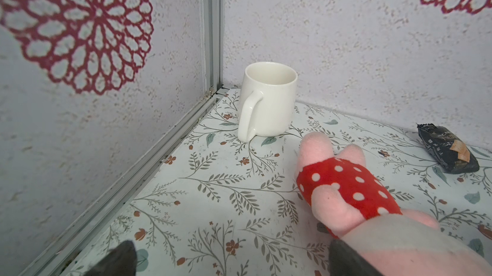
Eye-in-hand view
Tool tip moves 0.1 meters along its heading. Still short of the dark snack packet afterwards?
Yes
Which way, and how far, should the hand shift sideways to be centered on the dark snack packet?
Right 0.301 meters
